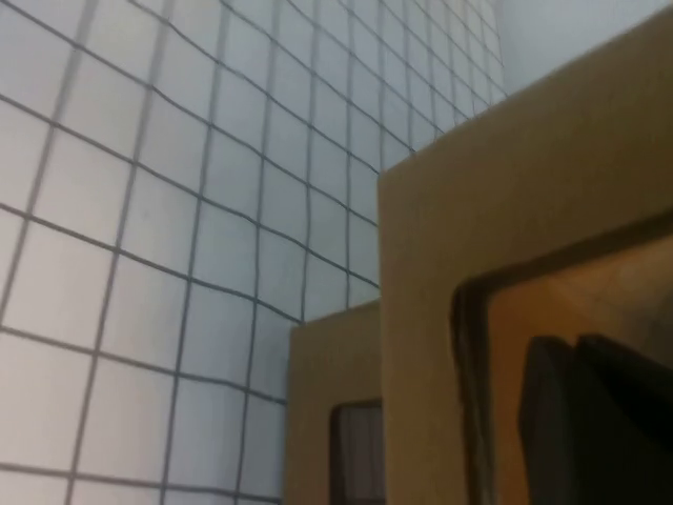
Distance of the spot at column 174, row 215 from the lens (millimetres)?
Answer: Somewhere near 330 millimetres.
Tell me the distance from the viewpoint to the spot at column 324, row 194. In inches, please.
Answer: 17.3 inches.
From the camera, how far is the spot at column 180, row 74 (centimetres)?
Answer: I'd say 36.6 centimetres.
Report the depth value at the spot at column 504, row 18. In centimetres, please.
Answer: That's 79.4 centimetres.
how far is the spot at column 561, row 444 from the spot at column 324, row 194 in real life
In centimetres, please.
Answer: Approximately 36.7 centimetres.
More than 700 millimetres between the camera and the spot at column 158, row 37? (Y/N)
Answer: N
